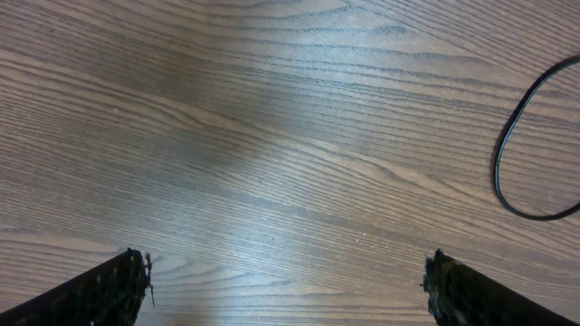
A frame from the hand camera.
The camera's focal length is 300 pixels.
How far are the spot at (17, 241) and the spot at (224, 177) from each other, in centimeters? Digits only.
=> 21.2
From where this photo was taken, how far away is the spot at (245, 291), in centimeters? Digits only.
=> 33.2
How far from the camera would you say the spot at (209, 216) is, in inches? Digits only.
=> 11.7
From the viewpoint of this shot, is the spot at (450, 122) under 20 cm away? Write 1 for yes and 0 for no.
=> 0
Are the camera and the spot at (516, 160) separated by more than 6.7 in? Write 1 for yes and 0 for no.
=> 1
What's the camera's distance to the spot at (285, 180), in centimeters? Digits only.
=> 29.2
